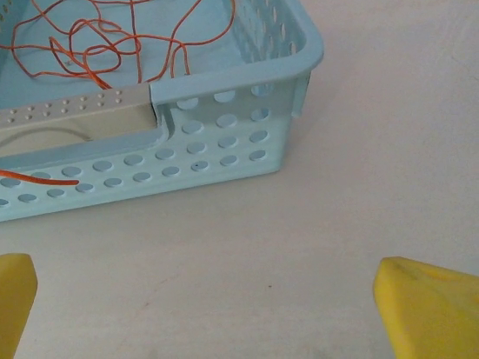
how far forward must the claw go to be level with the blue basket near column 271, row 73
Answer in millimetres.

47

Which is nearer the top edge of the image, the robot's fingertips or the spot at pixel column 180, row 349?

the robot's fingertips

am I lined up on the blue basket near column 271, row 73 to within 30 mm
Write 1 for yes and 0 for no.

0

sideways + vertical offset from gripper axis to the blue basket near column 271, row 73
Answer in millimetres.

right by 23; up by 43

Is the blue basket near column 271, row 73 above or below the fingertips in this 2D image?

above

